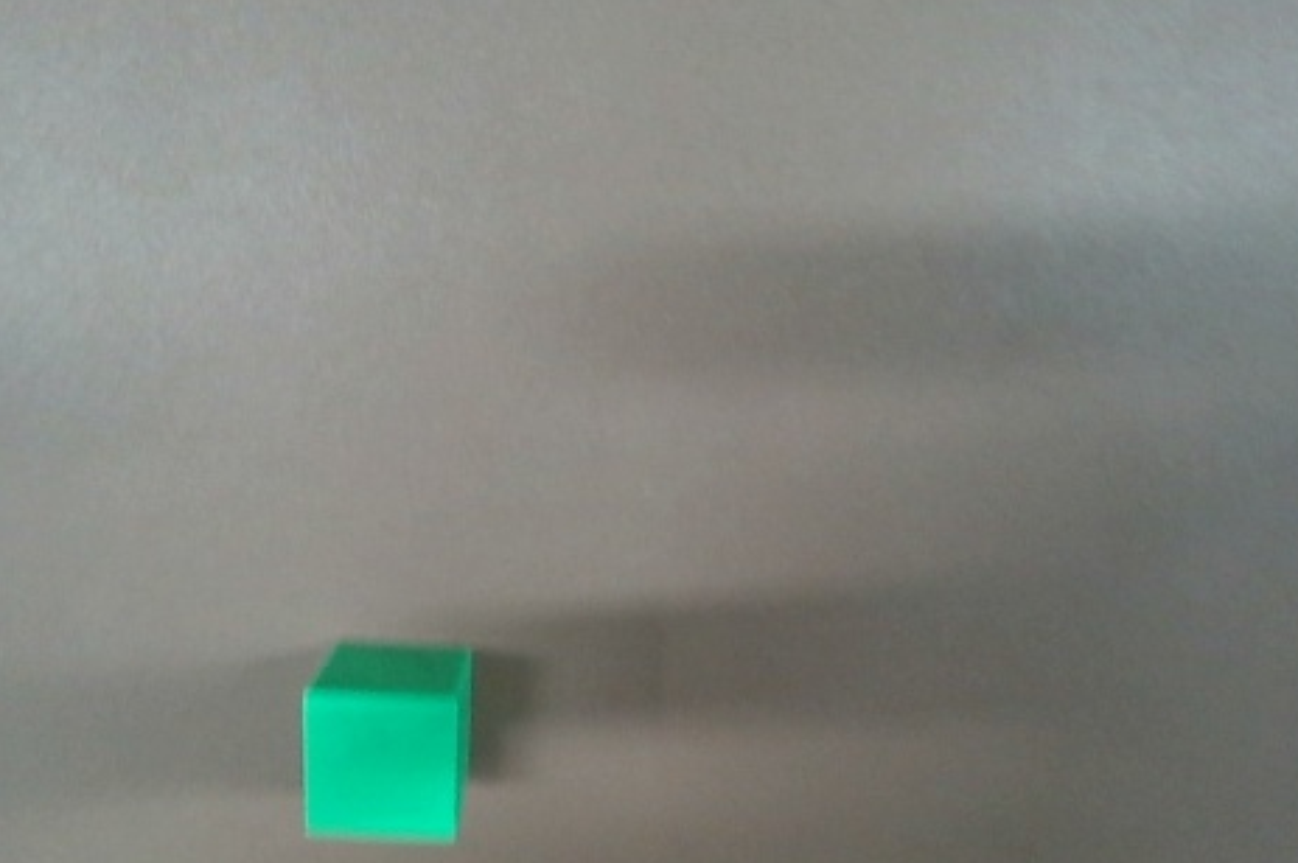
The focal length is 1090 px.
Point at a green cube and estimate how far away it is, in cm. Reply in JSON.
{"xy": [385, 743], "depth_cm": 22.8}
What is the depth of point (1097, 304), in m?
0.237
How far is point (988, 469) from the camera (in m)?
0.246
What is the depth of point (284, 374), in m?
0.240
